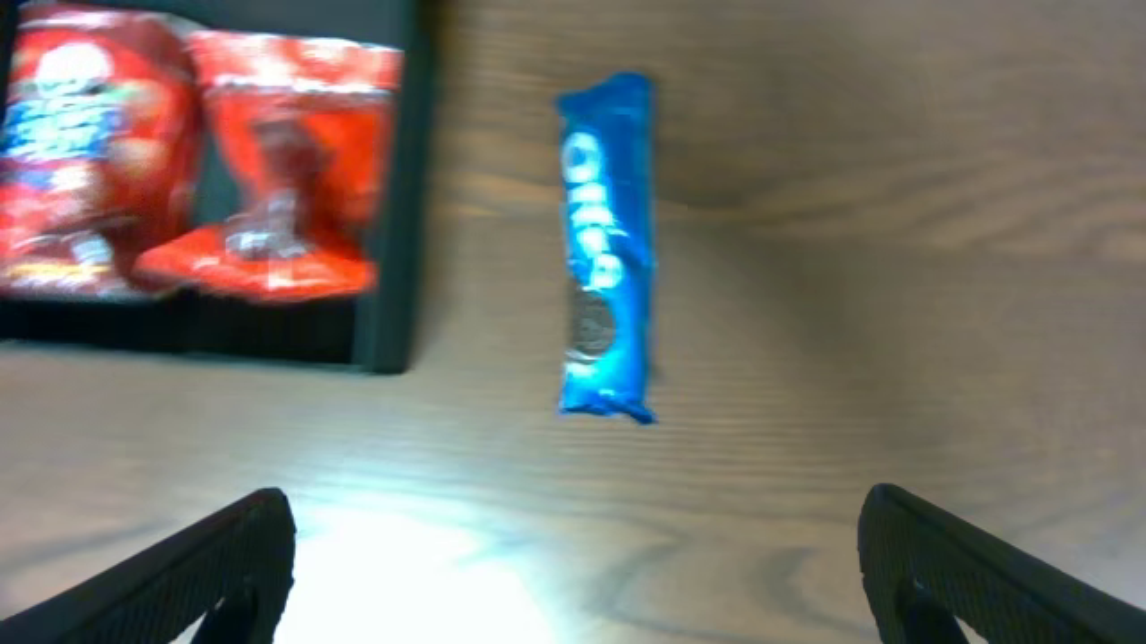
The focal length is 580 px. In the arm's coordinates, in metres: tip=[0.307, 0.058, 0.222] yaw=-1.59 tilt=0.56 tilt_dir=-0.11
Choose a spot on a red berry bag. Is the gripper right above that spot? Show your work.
Red berry bag: at (296, 90)
Going straight down, the gripper lands at: (546, 435)
Gap right in the picture ≈ -0.130 m
Gap up in the picture ≈ 0.177 m
Picture right, in the arm's axes = (cos(yaw), sin(yaw)) = (cos(-1.59), sin(-1.59)) = (-0.019, -1.000)
Picture up, in the arm's axes = (-sin(yaw), cos(yaw)) = (1.000, -0.019)
Move = gap right × picture right + gap up × picture up = -0.130 × (-0.019, -1.000) + 0.177 × (1.000, -0.019) = (0.179, 0.127) m
New position = tip + move = (0.307, 0.058) + (0.179, 0.127) = (0.486, 0.185) m
Length of the move = √(0.179² + 0.127²) = 0.219 m
Lined up (within 0.02 m)? 0.219 ≥ 0.02, so no
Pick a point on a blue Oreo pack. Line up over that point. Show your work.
Blue Oreo pack: at (606, 113)
Going straight down, the gripper lands at: (546, 435)
Gap right in the picture ≈ 0.029 m
Gap up in the picture ≈ 0.169 m
Picture right, in the arm's axes = (cos(yaw), sin(yaw)) = (cos(-1.59), sin(-1.59)) = (-0.019, -1.000)
Picture up, in the arm's axes = (-sin(yaw), cos(yaw)) = (1.000, -0.019)
Move = gap right × picture right + gap up × picture up = 0.029 × (-0.019, -1.000) + 0.169 × (1.000, -0.019) = (0.168, -0.032) m
New position = tip + move = (0.307, 0.058) + (0.168, -0.032) = (0.475, 0.026) m
Length of the move = √(0.168² + (-0.032)²) = 0.171 m
Lined up to begin with (within 0.02 m)? 0.171 ≥ 0.02, so no
